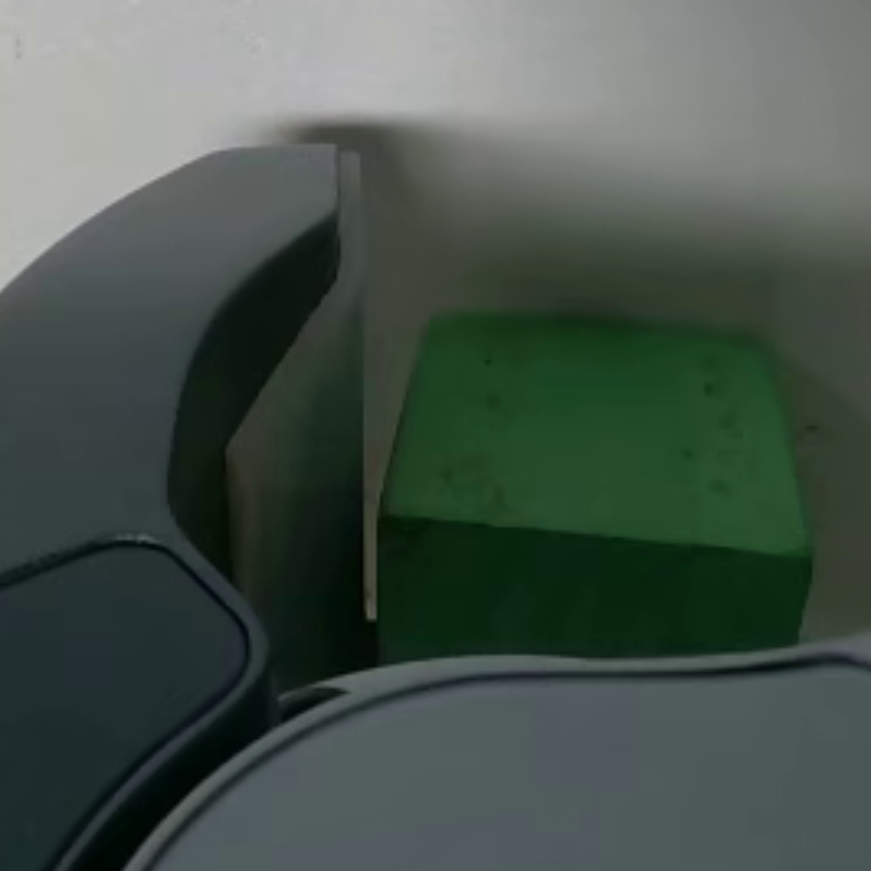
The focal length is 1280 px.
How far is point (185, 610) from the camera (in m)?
0.073
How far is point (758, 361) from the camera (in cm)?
13.7
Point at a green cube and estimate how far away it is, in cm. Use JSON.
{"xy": [591, 492], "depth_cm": 11.7}
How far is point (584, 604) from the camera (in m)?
0.116
